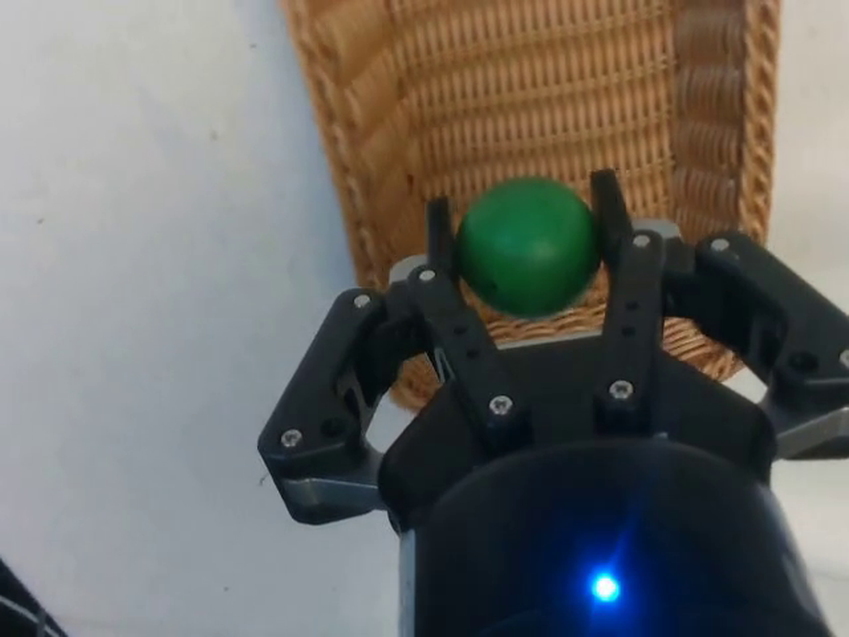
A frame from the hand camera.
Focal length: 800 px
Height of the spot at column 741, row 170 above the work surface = 5.9 cm.
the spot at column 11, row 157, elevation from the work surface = 0.0 cm.
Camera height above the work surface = 39.1 cm.
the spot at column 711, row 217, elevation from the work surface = 3.9 cm.
